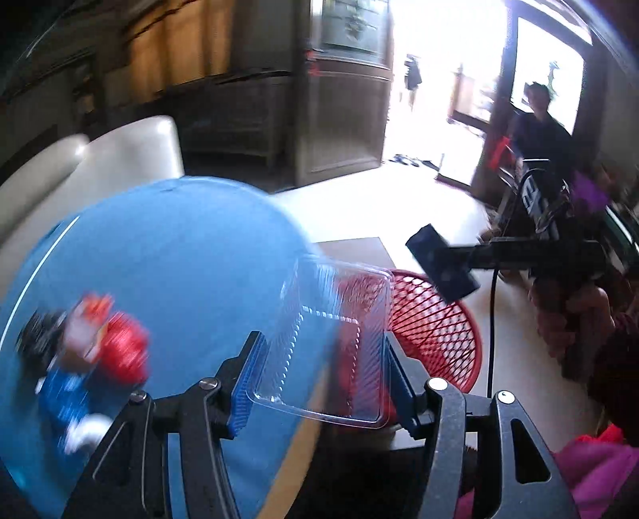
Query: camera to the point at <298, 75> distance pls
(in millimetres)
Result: Close to 1164 millimetres.
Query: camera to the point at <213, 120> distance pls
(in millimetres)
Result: Close to 1723 millimetres.
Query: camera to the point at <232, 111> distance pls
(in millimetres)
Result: Close to 1605 millimetres.
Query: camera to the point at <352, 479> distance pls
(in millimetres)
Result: Close to 185 millimetres.
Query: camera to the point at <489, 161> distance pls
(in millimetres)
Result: Close to 1645 millimetres.
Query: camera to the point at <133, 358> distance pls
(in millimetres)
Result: Close to 187 millimetres.
